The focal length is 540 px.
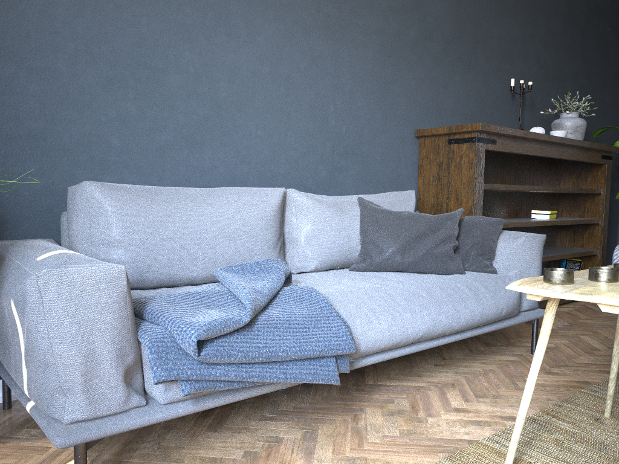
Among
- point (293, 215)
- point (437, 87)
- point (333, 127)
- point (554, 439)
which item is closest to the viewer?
point (554, 439)

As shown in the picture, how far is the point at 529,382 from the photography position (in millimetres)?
1422

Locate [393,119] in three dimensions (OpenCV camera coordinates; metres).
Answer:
(0.49, -0.71, 3.16)

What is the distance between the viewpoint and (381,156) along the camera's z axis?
10.2 feet

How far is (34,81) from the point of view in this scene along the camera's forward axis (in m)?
1.93

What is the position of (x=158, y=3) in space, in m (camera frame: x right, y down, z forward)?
(-0.62, -0.98, 2.20)

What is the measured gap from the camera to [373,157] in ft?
10.1

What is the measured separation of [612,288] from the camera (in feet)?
4.24

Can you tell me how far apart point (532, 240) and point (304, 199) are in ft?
3.65

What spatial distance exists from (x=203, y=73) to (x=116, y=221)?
0.89 metres

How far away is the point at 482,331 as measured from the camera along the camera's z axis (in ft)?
7.29

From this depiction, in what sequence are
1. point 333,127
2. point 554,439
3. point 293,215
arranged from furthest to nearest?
1. point 333,127
2. point 293,215
3. point 554,439

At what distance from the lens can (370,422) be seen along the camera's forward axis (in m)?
1.81

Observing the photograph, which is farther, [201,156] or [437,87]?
[437,87]

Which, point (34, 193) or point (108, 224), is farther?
point (34, 193)

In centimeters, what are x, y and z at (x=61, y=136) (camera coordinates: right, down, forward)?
(-93, -39, 201)

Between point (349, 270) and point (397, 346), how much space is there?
613 millimetres

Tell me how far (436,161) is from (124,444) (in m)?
2.33

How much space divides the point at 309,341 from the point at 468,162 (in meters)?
1.89

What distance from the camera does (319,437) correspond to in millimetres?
1690

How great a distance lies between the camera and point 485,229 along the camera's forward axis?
2537 mm

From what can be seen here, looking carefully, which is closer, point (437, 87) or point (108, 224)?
point (108, 224)

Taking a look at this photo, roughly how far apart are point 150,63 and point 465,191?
1.82 meters
